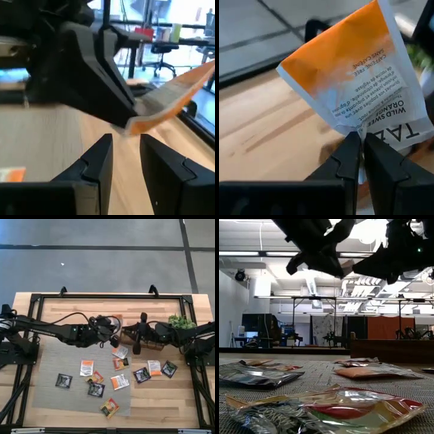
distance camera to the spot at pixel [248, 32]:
199.0 centimeters
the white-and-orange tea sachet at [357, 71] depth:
9.7 centimeters
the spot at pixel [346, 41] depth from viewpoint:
9.4 centimeters
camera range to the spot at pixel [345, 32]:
9.3 centimeters
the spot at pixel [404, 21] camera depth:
63.3 centimeters
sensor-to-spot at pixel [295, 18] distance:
229.2 centimeters
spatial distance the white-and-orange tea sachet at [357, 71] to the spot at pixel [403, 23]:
64.2 centimeters
